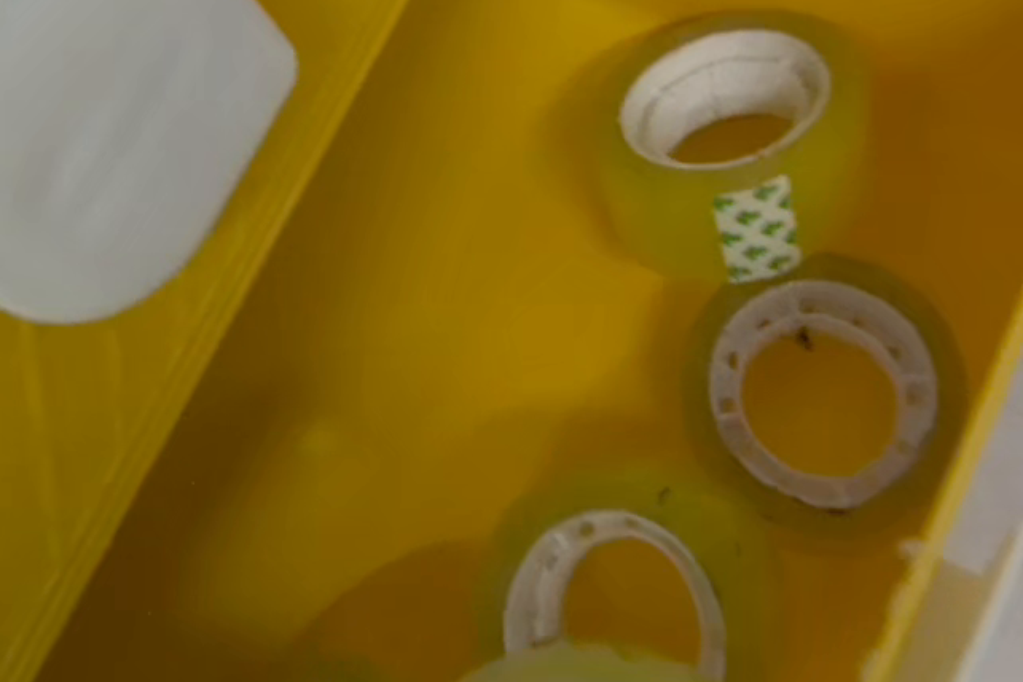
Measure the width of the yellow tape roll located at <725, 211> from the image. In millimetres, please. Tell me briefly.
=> 45 millimeters
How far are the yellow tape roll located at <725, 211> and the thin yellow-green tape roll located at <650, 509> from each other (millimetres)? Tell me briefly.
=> Around 46 millimeters.
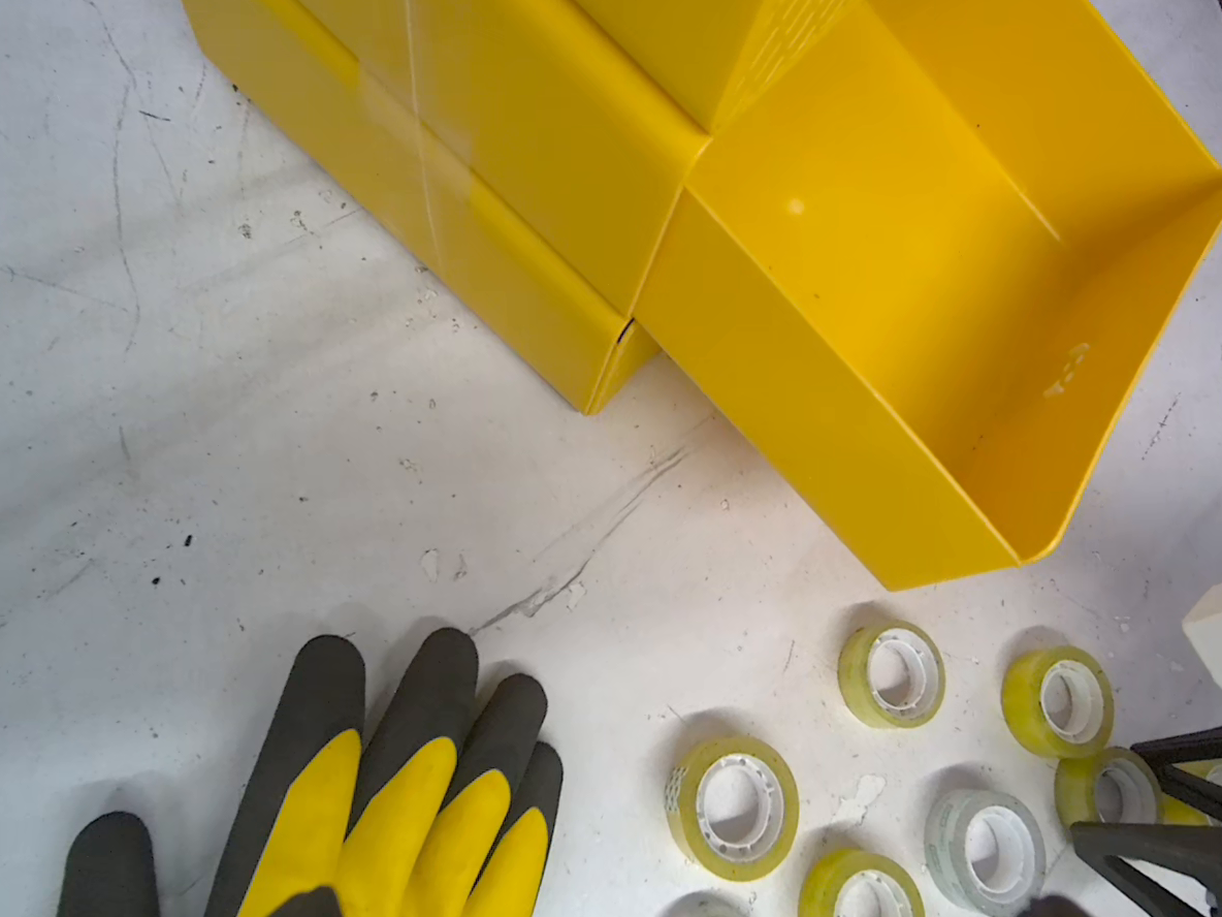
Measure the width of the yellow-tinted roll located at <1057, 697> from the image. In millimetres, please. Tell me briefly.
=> 54 millimeters
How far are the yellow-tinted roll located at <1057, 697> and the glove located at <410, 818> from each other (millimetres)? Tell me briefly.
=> Around 286 millimeters.
